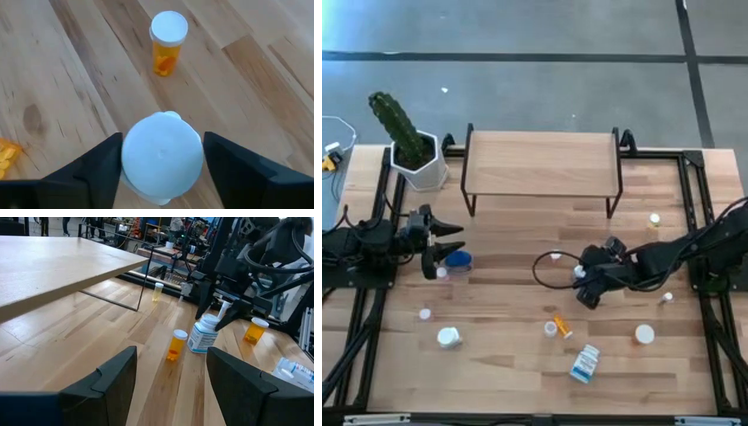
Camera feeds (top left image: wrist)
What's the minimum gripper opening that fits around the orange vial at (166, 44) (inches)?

1 inch

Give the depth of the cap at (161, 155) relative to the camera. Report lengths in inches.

4 inches

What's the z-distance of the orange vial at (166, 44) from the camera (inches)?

5 inches

